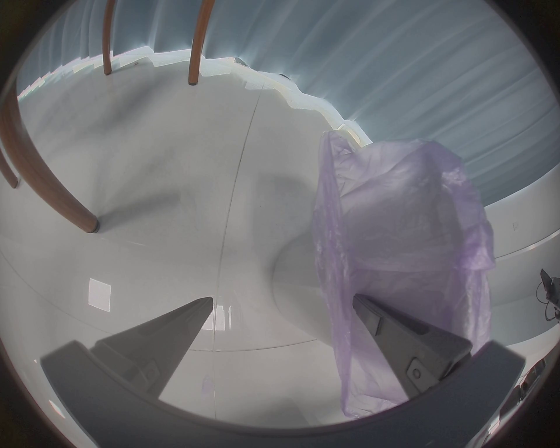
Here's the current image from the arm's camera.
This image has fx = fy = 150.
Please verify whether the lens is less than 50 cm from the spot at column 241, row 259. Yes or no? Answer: Yes.
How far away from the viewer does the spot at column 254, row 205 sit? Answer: 26.5 cm.
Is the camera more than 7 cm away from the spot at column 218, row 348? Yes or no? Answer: Yes.
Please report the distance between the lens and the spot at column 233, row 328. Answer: 19.3 cm.
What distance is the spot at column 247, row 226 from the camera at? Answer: 24.8 cm.
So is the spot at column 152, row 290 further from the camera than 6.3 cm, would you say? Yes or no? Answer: Yes.
